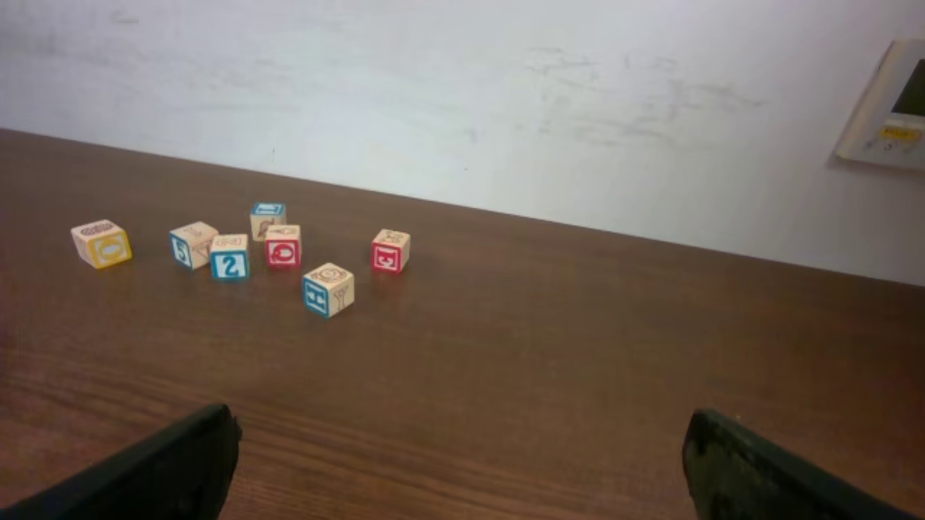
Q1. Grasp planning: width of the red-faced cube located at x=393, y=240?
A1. ~37 mm

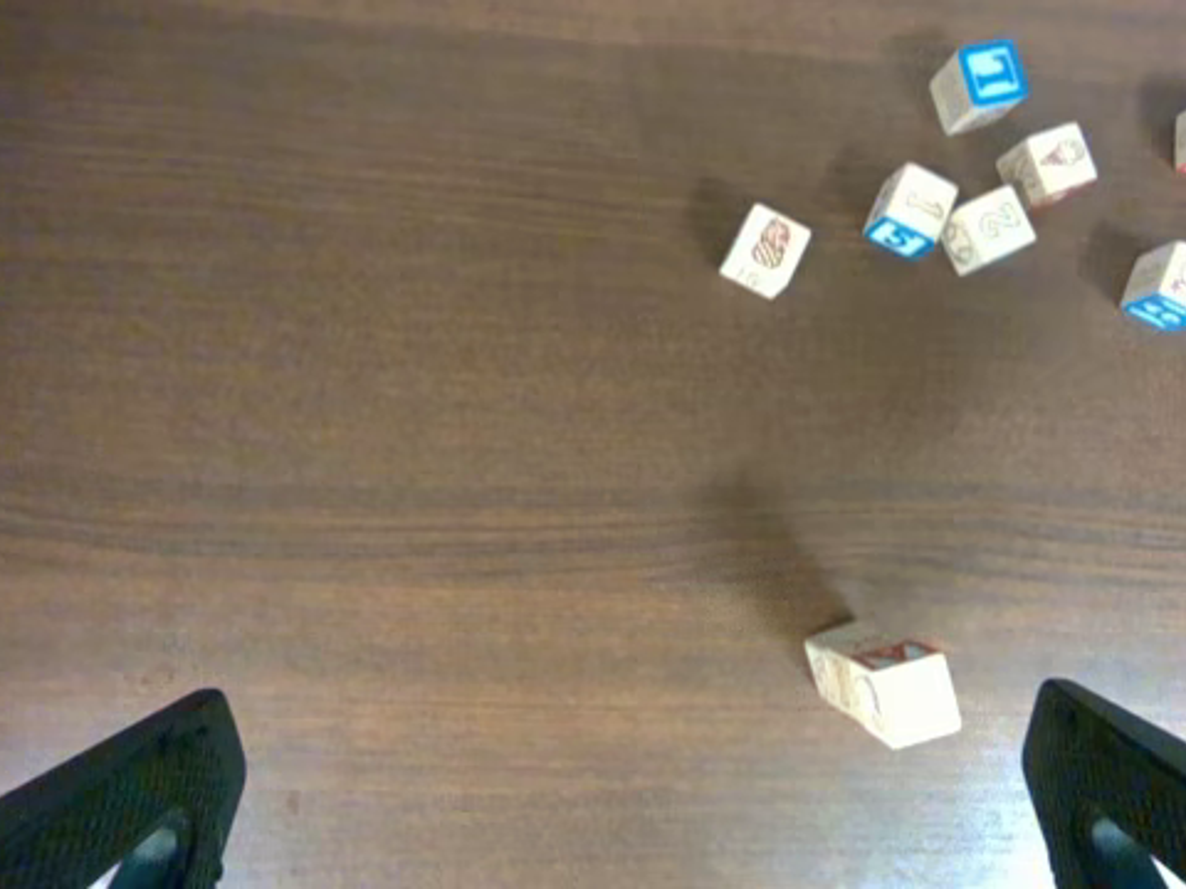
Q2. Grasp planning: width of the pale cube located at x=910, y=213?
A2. ~35 mm

